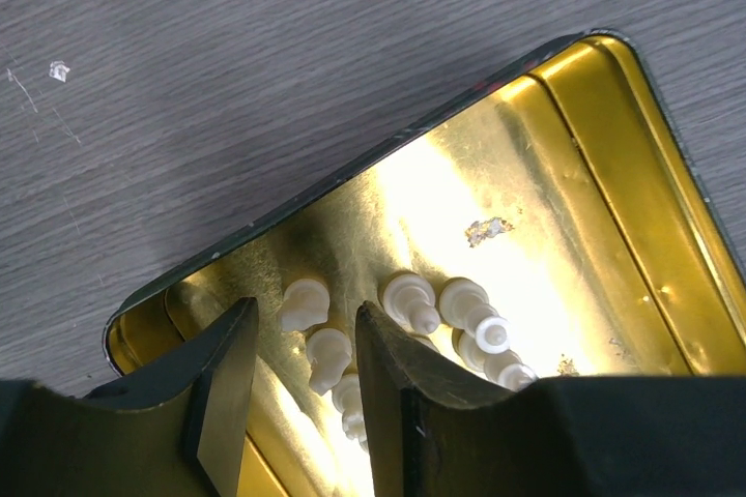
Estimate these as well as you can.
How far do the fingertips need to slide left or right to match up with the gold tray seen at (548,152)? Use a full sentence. With respect to the gripper tips, the lateral displacement of the gold tray seen at (548,152) is 91 millimetres right.
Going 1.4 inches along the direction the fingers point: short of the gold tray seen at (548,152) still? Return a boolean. True
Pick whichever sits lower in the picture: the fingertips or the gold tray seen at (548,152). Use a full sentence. In the picture, the fingertips appear lower than the gold tray seen at (548,152).
